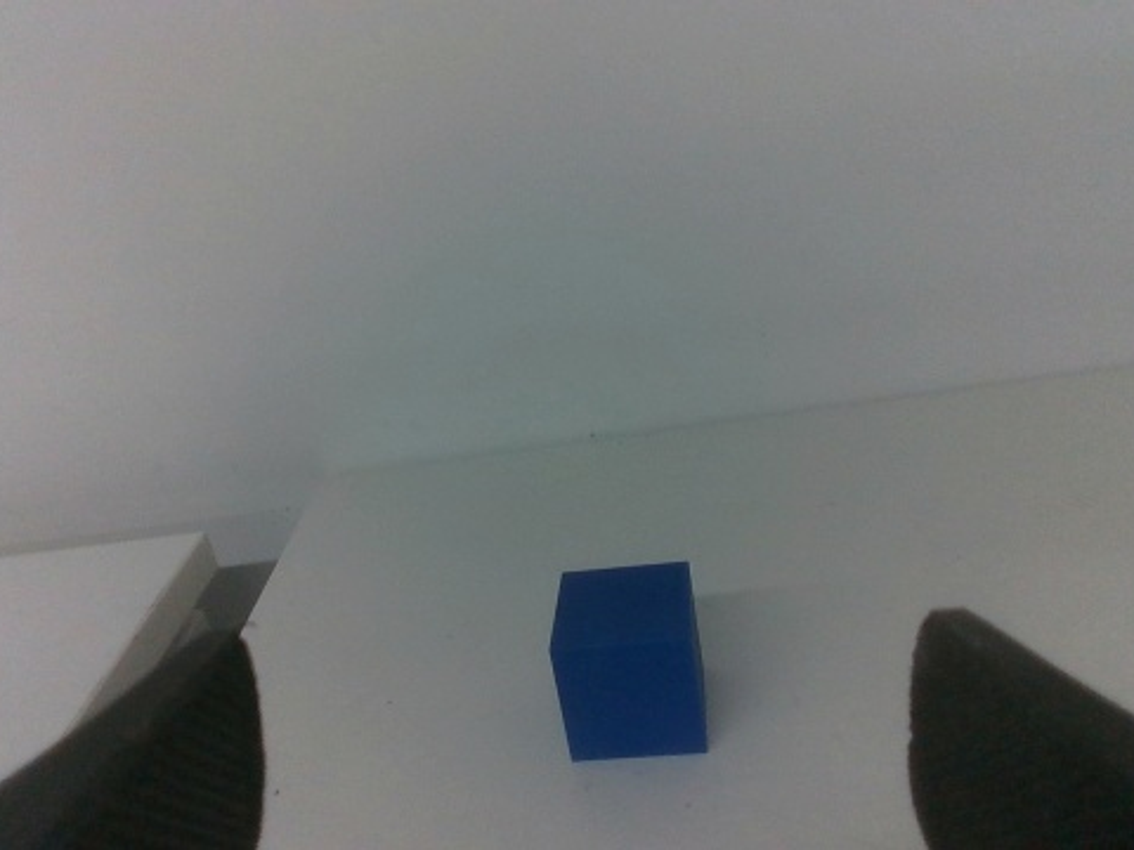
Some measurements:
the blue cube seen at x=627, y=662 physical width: 5.2 cm
